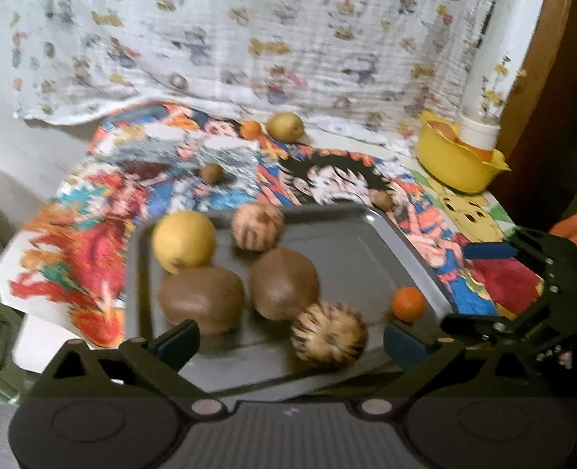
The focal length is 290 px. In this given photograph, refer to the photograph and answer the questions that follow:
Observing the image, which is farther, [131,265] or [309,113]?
[309,113]

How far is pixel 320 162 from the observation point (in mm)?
450

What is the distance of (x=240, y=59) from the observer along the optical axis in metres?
0.44

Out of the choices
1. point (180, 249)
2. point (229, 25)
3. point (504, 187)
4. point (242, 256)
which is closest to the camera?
point (180, 249)

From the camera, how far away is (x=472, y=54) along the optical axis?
443mm

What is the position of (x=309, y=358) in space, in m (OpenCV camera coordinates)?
(0.014, 0.084, 0.184)

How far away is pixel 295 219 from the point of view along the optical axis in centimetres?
33.5

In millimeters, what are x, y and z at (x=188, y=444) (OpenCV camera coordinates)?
(-20, 40, 43)

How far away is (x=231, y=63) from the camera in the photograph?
1.441ft

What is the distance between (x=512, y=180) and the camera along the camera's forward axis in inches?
20.14

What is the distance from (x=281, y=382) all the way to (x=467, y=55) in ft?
2.24

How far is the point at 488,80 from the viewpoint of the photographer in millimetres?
425

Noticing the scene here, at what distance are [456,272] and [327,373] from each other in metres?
0.22

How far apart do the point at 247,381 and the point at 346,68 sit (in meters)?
0.52

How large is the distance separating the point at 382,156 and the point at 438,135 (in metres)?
0.12

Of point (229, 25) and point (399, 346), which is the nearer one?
point (399, 346)

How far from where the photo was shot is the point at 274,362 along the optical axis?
20.7cm

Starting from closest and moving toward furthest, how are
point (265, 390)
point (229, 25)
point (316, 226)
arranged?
point (265, 390), point (316, 226), point (229, 25)

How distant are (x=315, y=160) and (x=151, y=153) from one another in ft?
0.83

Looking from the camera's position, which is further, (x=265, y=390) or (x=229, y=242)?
(x=229, y=242)

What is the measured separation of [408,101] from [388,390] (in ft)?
1.98

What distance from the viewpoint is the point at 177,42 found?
397 mm

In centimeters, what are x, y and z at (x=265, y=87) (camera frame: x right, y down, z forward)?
(-4.2, -26.9, 48.1)
